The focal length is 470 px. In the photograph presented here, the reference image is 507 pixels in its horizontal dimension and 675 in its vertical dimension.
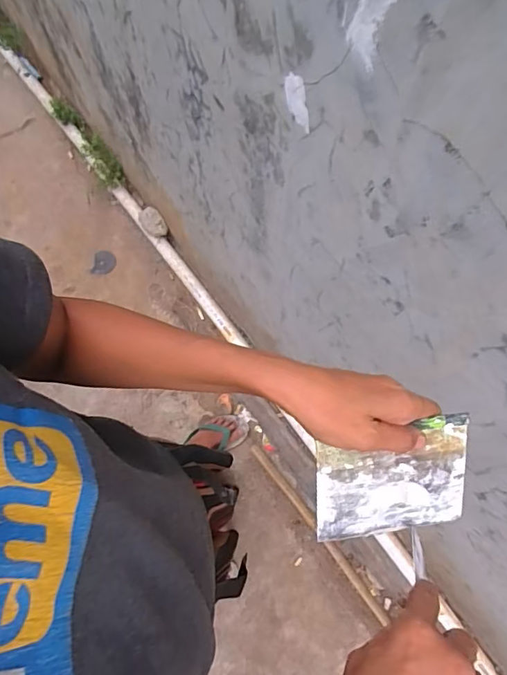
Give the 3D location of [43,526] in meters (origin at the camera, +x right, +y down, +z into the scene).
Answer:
(-0.100, 0.090, 0.221)

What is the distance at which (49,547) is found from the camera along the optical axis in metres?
0.22

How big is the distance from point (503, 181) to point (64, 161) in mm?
1759

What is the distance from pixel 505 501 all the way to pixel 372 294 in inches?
13.29

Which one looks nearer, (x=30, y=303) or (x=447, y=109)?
(x=30, y=303)

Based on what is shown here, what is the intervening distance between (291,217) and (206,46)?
0.853ft

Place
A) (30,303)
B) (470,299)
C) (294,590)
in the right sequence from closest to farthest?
1. (30,303)
2. (470,299)
3. (294,590)

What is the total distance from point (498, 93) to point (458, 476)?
28.0 cm

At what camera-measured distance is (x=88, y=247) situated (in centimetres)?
162.9

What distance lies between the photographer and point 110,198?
167.8 centimetres

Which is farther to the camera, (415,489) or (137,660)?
(415,489)

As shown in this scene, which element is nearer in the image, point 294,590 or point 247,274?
point 247,274

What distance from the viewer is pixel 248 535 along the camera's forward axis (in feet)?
4.18

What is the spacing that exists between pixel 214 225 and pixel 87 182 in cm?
87.2

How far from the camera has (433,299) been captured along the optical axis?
0.52 m

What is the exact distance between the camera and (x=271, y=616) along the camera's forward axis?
3.955ft

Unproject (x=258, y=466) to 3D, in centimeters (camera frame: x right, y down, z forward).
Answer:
(1.3, 37.4, 134.8)

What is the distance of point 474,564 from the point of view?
883 mm

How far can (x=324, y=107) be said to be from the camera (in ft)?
1.62

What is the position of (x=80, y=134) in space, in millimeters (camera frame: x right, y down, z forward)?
(-637, -749, 1716)

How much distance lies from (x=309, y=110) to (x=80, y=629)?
513 mm

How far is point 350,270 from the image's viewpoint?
652 millimetres

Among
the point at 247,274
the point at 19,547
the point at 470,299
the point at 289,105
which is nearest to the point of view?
the point at 19,547
